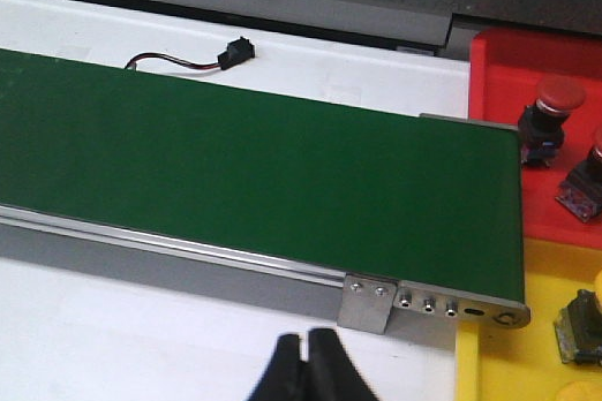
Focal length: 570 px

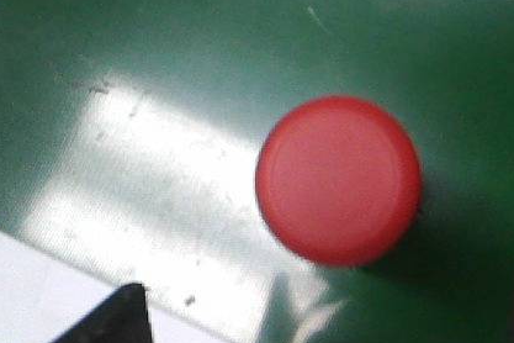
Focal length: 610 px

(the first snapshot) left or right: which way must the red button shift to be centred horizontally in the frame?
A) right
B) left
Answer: B
